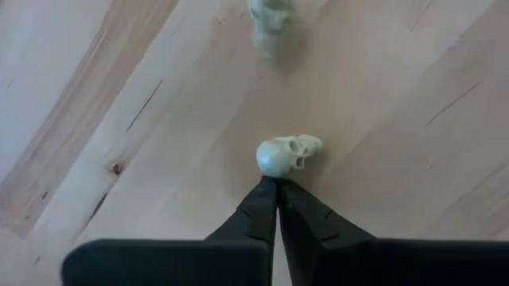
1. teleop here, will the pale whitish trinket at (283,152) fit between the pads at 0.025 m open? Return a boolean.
True
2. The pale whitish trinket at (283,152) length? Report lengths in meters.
0.023 m
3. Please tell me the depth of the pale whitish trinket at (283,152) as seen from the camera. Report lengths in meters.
0.091 m
